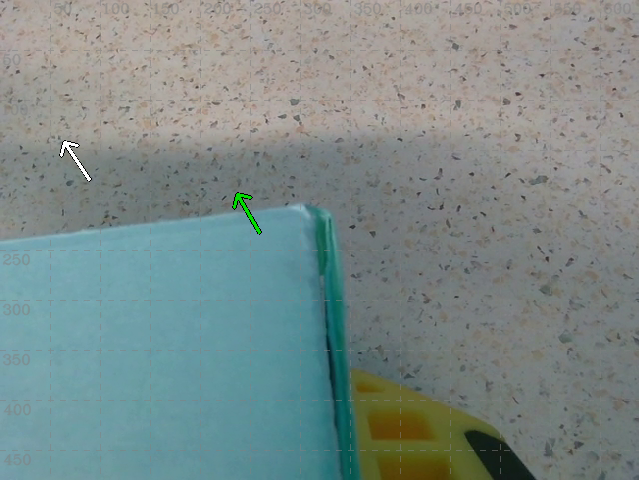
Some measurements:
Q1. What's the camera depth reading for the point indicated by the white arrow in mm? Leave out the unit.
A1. 186

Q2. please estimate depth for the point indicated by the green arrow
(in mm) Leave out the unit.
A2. 167

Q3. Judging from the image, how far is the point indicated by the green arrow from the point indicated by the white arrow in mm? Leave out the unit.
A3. 94

